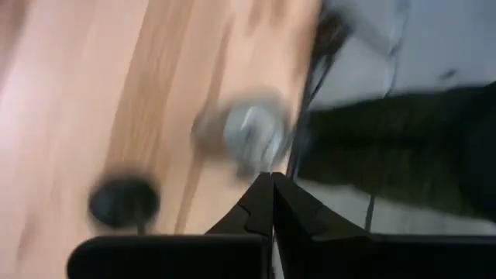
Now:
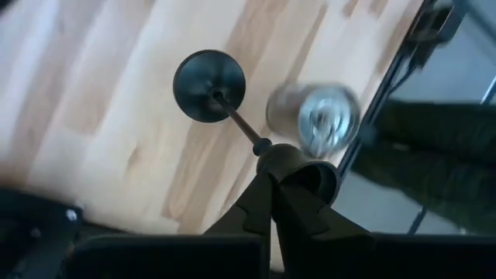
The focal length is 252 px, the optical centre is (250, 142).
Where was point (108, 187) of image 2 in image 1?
out of view
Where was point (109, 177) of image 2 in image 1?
out of view
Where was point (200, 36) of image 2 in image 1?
[91, 68]
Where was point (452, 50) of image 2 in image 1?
[353, 56]
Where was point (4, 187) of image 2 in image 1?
out of view
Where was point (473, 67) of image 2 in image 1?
[372, 66]
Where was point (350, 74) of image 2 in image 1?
[271, 83]
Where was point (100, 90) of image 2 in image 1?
out of view
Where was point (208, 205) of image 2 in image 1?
hidden
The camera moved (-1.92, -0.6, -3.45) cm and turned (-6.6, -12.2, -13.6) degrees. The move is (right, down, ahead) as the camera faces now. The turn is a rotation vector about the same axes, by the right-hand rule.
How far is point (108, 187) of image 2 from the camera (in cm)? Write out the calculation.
Match in image 1: out of view, so can't triangulate
Depth by eye ≈ 30.1 cm
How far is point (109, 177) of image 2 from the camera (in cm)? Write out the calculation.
Match in image 1: out of view, so can't triangulate
Depth by eye ≈ 29.9 cm
